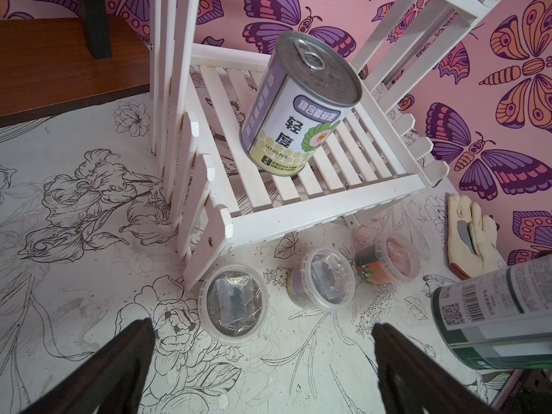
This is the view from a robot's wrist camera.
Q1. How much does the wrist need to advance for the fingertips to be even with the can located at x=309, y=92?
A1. That'd be 10.5 cm.

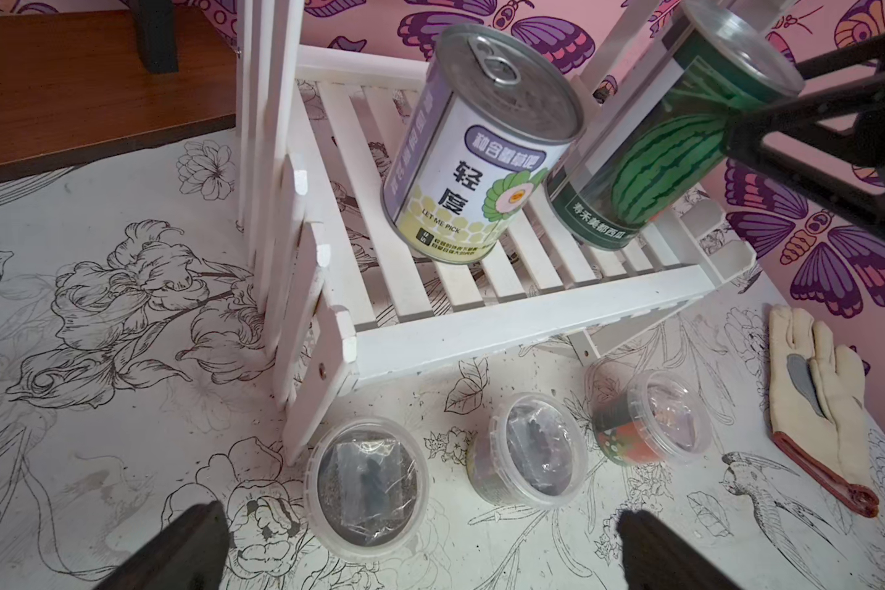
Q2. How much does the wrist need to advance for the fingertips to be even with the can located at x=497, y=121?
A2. That'd be 11.3 cm.

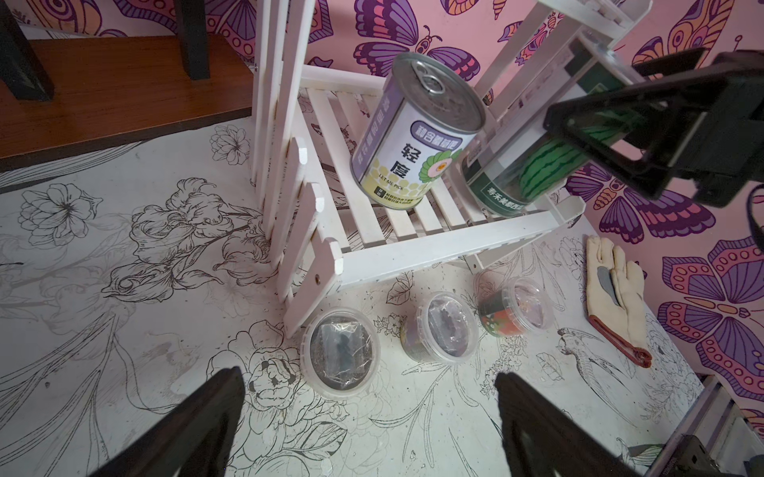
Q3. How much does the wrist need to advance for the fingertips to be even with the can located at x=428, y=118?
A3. That'd be 11.2 cm.

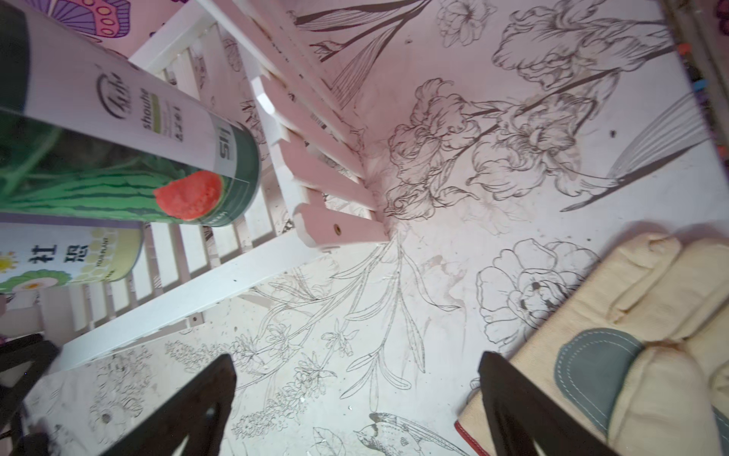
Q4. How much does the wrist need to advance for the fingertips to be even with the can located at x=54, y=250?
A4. That'd be 8.4 cm.

